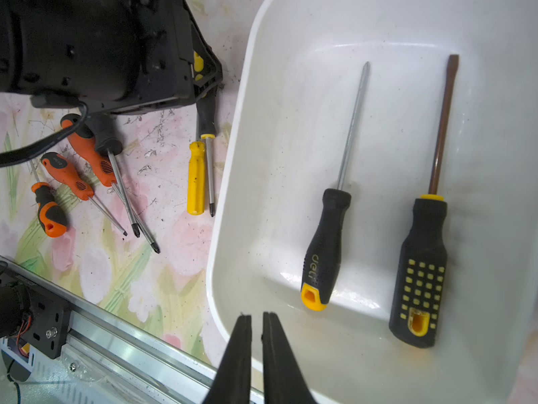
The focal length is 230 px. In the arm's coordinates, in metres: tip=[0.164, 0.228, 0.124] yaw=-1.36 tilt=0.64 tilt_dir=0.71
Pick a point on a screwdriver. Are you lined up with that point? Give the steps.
Screwdriver: pixel (422, 258)
Where the gripper would land, going straight down: (298, 270)
Error right in the picture: about 0.086 m
Error up in the picture: about 0.018 m
Picture right, in the arm's axes = (cos(yaw), sin(yaw)) = (cos(-1.36), sin(-1.36)) = (0.209, -0.978)
Picture up, in the arm's axes = (-sin(yaw), cos(yaw)) = (0.978, 0.209)
Move = error right * picture right + error up * picture up = 0.086 * (0.209, -0.978) + 0.018 * (0.978, 0.209) = (0.036, -0.080) m
New position = tip + move = (0.164, 0.228) + (0.036, -0.080) = (0.200, 0.148) m
Distance to move = sqrt(0.036^2 + (-0.080)^2) = 0.088 m
Lined up (within 0.02 m)? 0.088 >= 0.02, so no
